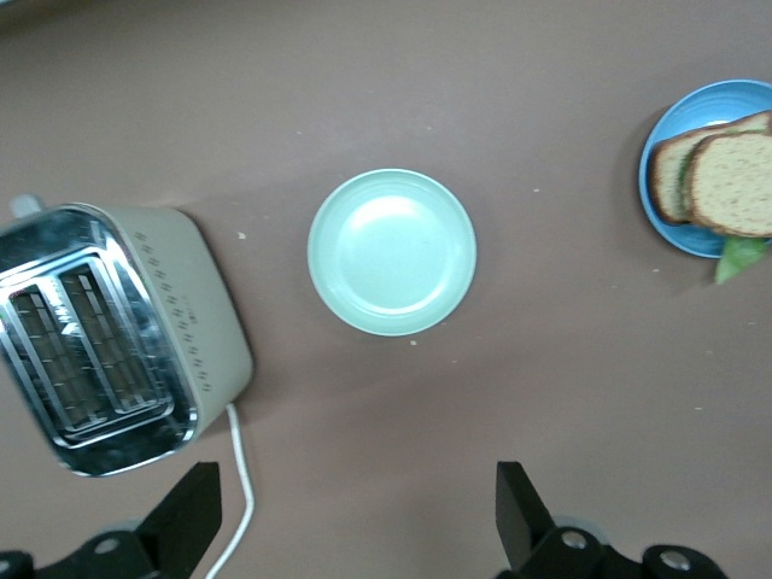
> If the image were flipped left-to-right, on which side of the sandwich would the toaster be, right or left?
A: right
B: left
A: right
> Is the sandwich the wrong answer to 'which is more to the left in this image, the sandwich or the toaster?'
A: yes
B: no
A: yes
